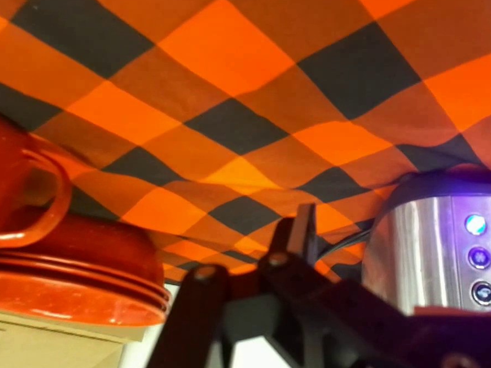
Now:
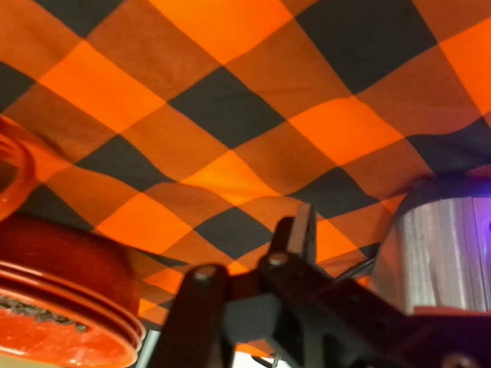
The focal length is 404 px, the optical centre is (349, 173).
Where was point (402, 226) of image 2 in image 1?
[393, 218]
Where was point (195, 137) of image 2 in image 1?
[208, 147]
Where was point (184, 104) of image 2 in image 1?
[198, 124]
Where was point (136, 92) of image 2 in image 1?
[154, 117]
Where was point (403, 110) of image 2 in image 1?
[392, 127]
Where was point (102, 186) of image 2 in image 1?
[125, 185]
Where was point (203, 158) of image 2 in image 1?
[215, 162]
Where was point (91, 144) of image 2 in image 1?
[114, 154]
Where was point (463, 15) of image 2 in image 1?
[443, 61]
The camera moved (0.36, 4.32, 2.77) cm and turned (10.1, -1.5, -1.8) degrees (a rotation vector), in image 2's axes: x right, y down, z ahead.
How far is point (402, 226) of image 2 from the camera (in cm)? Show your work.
In image 1: (393, 218)
Lens distortion: small
Corrected for the turn = (393, 218) rotated by (-10.1, 1.5, 1.8) degrees = (403, 294)
Disparity in y = 294 - 226 = 68 px
Pixels from centre = 294 - 173 = 121 px
Depth = (focal length · move down - pixels from centre · move ahead) / disparity = (404 · 4.32 - 121 · 2.77) / 68 = (1745.28 - 335.17) / 68 = 1410.11 / 68 = 20.7 cm
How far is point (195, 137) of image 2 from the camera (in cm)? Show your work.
In image 1: (208, 147)
Lens distortion: small
Corrected for the turn = (208, 147) rotated by (-10.1, 1.5, 1.8) degrees = (219, 214)
Disparity in y = 214 - 137 = 77 px
Pixels from centre = 214 - 173 = 41 px
Depth = (focal length · move down - pixels from centre · move ahead) / disparity = (404 · 4.32 - 41 · 2.77) / 77 = (1745.28 - 113.57) / 77 = 1631.71 / 77 = 21.2 cm
